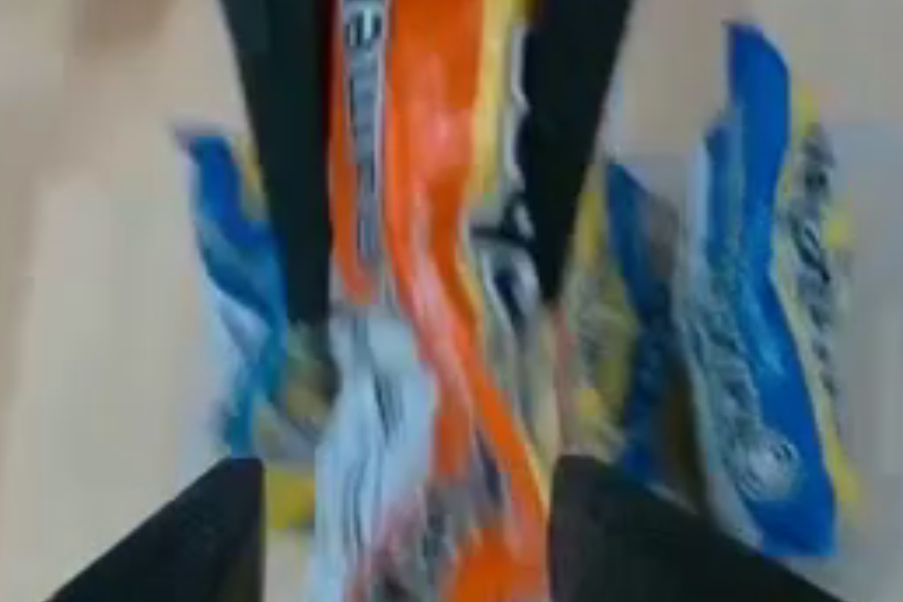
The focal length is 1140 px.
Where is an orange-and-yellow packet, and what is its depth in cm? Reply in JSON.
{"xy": [439, 446], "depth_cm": 14.4}
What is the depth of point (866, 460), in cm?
36.2
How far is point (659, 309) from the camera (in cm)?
33.6
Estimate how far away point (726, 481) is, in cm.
28.2
